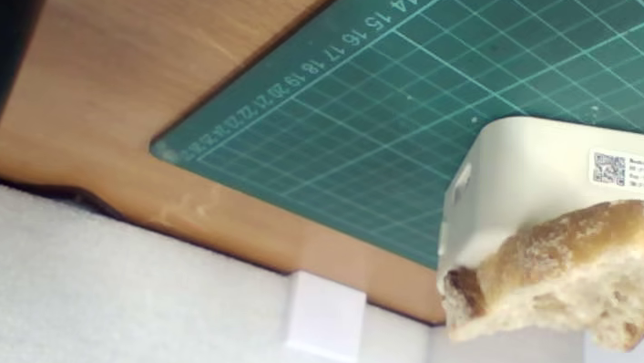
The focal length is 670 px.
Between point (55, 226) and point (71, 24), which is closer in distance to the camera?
point (71, 24)

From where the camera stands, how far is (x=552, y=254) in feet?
0.81

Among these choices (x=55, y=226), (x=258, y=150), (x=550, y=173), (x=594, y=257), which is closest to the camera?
(x=594, y=257)

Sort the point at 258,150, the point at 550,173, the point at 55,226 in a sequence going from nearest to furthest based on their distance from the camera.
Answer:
the point at 550,173 < the point at 258,150 < the point at 55,226

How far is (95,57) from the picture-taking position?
336 mm

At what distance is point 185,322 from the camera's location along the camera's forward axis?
0.54m

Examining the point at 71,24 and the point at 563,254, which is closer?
the point at 563,254

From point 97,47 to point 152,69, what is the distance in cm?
2.5

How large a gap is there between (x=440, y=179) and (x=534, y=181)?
9.5cm

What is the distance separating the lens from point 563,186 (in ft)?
0.96

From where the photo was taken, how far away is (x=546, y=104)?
0.984 ft

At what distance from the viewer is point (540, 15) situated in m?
0.25

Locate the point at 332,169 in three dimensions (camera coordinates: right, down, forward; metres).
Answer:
(0.006, -0.007, 0.396)

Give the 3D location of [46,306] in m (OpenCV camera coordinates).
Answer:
(-0.192, 0.087, 0.482)

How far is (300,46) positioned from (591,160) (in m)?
0.14

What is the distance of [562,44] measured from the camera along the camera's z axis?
0.26 metres

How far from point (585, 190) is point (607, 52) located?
60mm

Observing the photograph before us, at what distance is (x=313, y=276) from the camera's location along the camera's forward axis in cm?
60.6

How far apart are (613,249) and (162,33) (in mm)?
205

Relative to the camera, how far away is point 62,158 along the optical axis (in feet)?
1.49

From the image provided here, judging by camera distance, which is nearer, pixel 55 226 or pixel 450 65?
pixel 450 65

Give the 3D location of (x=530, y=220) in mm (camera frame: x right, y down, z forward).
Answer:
(88, 16, 287)

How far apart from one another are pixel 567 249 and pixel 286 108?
0.16m
